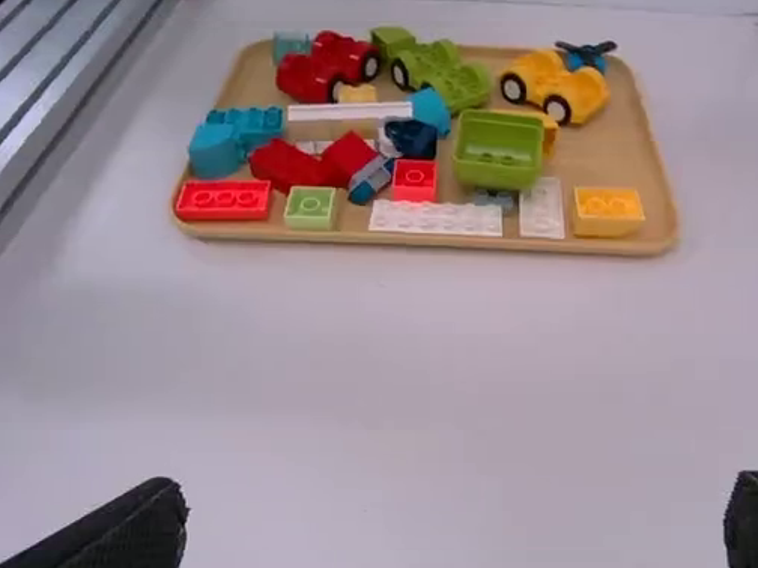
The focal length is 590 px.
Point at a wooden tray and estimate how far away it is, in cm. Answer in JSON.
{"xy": [612, 151], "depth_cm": 50.8}
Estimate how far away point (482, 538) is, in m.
0.305
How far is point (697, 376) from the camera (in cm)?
37.2
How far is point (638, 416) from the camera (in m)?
0.352
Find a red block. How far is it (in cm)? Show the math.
Location: (205, 199)
Endpoints: (176, 200), (268, 200)
Apparent size = 268 - 176 = 92 px
Real size ≈ 6.6 cm
Depth = focal length · real size / apparent size = 590 · 6.6 / 92 = 42.3 cm
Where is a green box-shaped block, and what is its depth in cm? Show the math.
Location: (309, 211)
Endpoints: (286, 207), (334, 210)
Apparent size = √((334 - 286)² + (210 - 207)²) = 48 px
Real size ≈ 3.4 cm
Depth = focal length · real size / apparent size = 590 · 3.4 / 48 = 41.8 cm
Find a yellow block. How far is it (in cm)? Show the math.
Location: (606, 211)
Endpoints: (573, 212), (642, 212)
Apparent size = 642 - 573 = 69 px
Real size ≈ 5.2 cm
Depth = focal length · real size / apparent size = 590 · 5.2 / 69 = 44.5 cm
